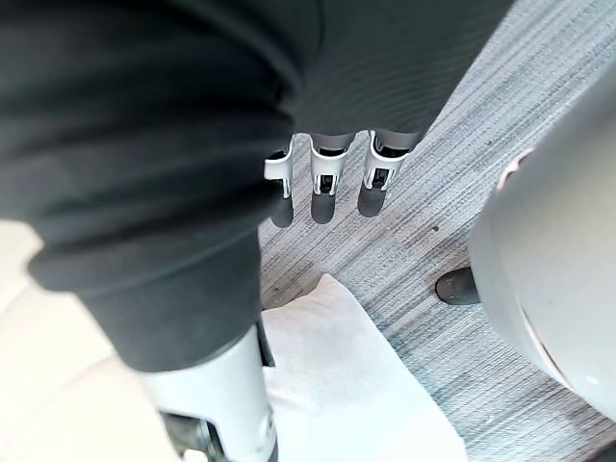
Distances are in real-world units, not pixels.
The vector from pixel (366, 275) to pixel (442, 324) has a length of 6.7 inches.
The camera is separated from pixel (194, 377) by 2.7 inches.
Taking depth into account, pixel (305, 25) and pixel (171, 50) are 1.0 inches apart.
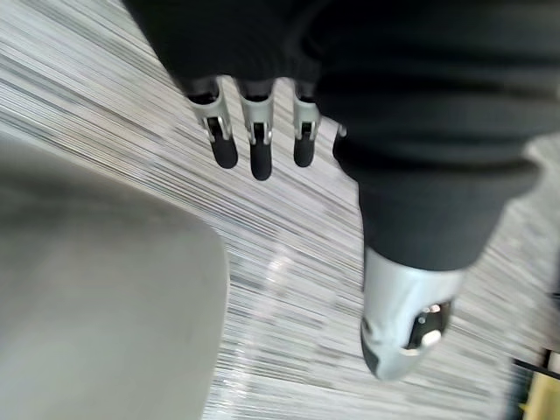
The vector from pixel (504, 364) to pixel (209, 22) has a length of 59.4 inches.
The camera is separated from pixel (230, 406) by 22.7 inches.
Taking depth into account, pixel (61, 66) and pixel (230, 406) are 28.7 inches apart.
